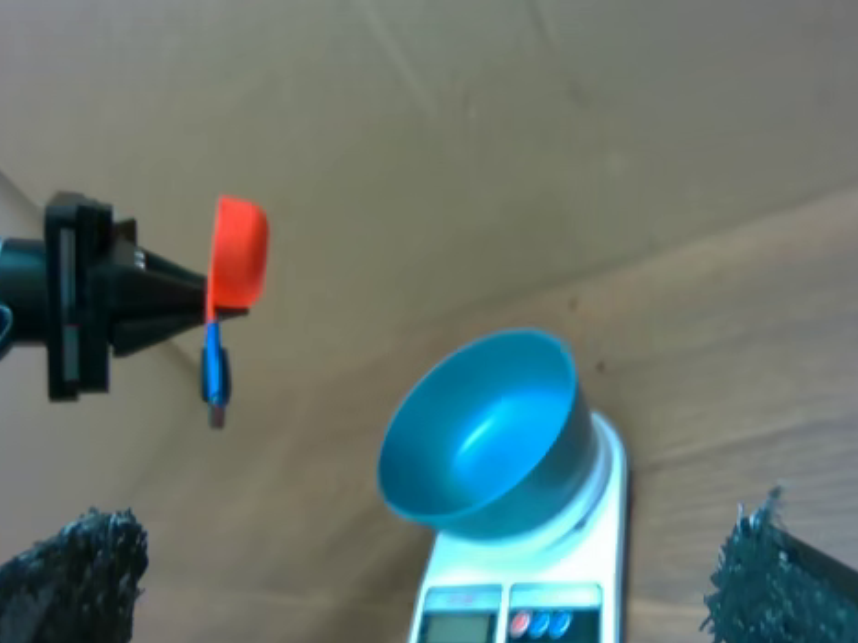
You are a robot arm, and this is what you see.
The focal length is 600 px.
Input: how much sideways and how much vertical for the gripper to target the scale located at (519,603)
Output: 5.2 cm right / 25.7 cm down
Input: The blue bowl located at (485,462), left or right of the fingertips, and how much?
Output: 3.6 cm right
Input: Figure out whether the orange scoop lies left or right of the hand.
Output: left
Input: Would the gripper still be short of the orange scoop after advancing 60 cm in the direction it points? Return a boolean.
Output: false
